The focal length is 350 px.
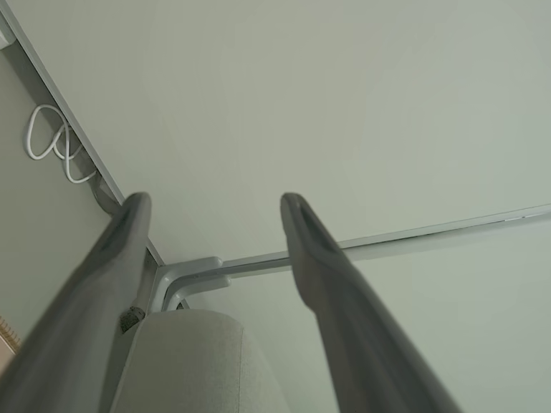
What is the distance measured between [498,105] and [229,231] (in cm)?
62.8

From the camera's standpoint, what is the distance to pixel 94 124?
0.695 metres

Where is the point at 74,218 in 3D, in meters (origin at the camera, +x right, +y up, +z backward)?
(-0.450, -0.029, -0.738)

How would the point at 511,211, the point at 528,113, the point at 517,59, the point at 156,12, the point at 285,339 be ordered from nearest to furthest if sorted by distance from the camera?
the point at 156,12 → the point at 517,59 → the point at 528,113 → the point at 511,211 → the point at 285,339

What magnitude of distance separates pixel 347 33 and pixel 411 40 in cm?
11.3

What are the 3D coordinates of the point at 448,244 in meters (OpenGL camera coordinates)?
(0.419, -0.090, -0.921)

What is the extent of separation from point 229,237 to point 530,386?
1199mm

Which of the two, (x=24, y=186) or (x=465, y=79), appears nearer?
(x=24, y=186)

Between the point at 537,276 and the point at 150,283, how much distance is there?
1.010m

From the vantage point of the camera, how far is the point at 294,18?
589 mm

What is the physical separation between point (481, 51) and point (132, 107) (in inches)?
26.06

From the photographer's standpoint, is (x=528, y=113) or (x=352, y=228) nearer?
(x=528, y=113)

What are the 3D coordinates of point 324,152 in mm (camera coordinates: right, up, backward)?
(102, 116, -757)

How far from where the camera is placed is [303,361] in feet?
4.098

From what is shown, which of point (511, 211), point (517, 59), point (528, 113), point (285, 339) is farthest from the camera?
point (285, 339)

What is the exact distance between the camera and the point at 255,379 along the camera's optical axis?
0.664 m

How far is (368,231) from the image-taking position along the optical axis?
0.902 meters

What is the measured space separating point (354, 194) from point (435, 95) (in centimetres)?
26.2

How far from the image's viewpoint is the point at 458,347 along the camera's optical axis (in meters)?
1.185

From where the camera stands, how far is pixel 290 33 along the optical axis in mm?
605

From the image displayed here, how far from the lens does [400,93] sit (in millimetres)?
683

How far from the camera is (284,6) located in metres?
0.576

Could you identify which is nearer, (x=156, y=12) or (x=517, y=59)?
(x=156, y=12)
